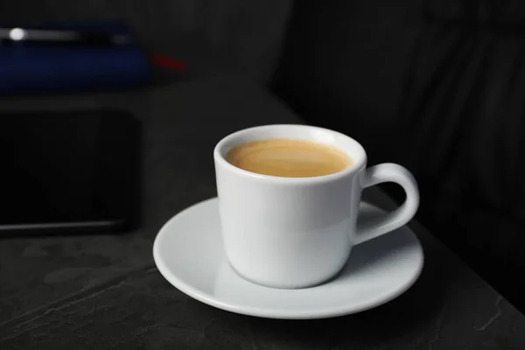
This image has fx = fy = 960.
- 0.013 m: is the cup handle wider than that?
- yep
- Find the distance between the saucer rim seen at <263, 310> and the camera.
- 0.392 m
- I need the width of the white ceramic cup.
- 0.070 m
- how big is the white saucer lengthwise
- 0.115 m
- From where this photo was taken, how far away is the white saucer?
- 0.407 m
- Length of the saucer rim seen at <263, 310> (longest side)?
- 0.101 m
